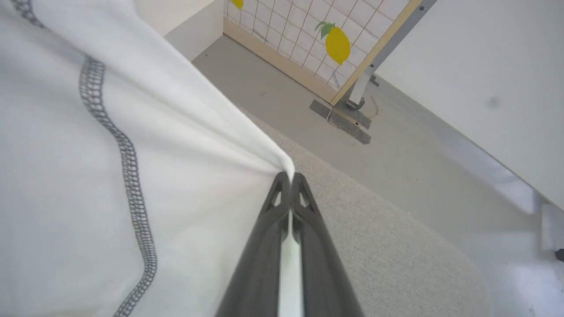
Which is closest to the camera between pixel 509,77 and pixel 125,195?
pixel 125,195
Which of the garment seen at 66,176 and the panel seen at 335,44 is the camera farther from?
panel
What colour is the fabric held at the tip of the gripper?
The fabric is white.
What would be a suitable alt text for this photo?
A robot gripper with dark fingers pinches the edge of a piece of cloth, with a lemon-patterned grid panel in the background.
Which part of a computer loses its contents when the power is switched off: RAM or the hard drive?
RAM
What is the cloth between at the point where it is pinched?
The cloth is between the two dark fingers of the gripper.
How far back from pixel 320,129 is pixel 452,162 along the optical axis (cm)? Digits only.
13.2
